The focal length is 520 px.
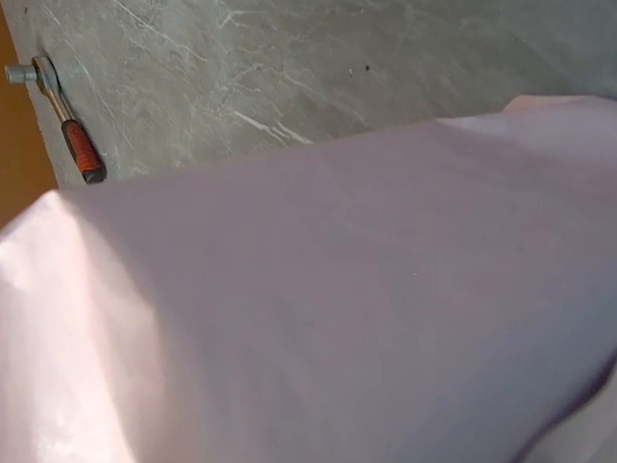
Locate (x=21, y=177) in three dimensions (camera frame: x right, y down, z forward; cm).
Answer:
(-34.7, -6.3, 67.6)

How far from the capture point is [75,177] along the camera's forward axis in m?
0.577

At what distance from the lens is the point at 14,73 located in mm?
523

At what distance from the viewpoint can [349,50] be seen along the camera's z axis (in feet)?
0.679

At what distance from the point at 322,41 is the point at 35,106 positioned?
20.95 inches

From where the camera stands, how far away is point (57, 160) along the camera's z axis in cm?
61.7

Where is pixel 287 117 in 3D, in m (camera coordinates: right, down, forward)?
(-0.009, -0.052, 0.251)

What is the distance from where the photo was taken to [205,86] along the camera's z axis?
307mm

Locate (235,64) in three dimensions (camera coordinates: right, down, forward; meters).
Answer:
(-0.037, -0.083, 0.276)

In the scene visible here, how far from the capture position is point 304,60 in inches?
9.06

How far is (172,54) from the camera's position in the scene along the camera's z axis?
1.072 ft

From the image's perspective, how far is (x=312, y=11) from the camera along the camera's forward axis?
0.716 feet

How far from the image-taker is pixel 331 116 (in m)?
0.226

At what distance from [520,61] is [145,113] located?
0.298m
